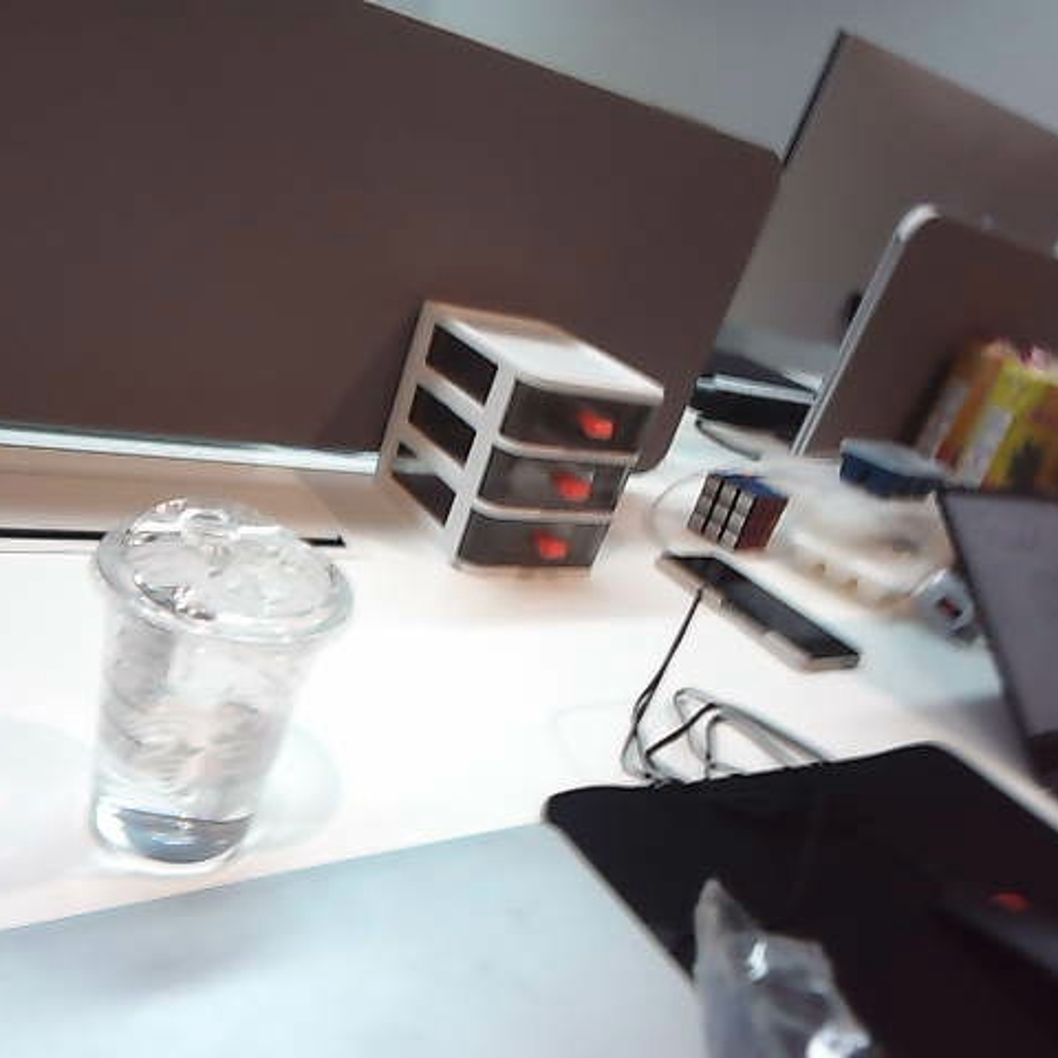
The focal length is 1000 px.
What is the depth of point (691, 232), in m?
0.86
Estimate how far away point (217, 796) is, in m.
0.38
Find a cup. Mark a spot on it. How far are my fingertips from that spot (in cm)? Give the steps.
Where the fingertips would meet: pixel (319, 932), depth ≈ 9.5 cm
Cup: pixel (212, 686), depth ≈ 34.5 cm
Ahead = object depth - fingertip depth = 34.5 - 9.5 = 25.0 cm
Right of the fingertips ≈ -6.2 cm
Down from the fingertips ≈ 1.6 cm
Distance = √(ahead² + right² + down²) = √(25.0² + (-6.2)² + 1.6²) = 25.8 cm
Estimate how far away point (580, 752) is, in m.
0.55
